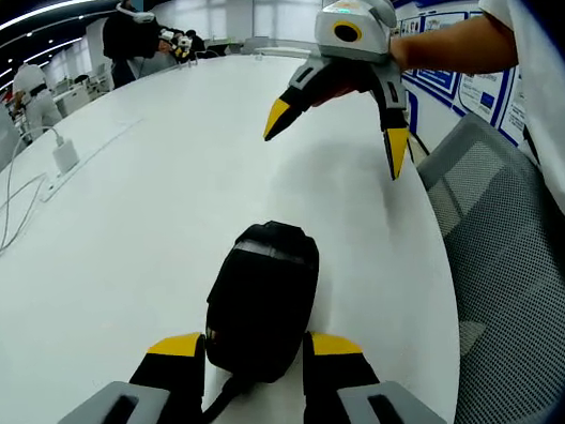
In camera coordinates, the point at x=123, y=146 has a depth of 327 millimeters.
Between the point at x=94, y=124 and the tape measure located at x=262, y=292, the one lying at greater depth is the point at x=94, y=124.
Measured from the camera, the point at x=399, y=99 is 185 millimeters away.
In camera coordinates, the point at x=84, y=296 has a depth of 136 millimeters.
The camera sees the point at x=158, y=330 at a depth of 134 millimeters.
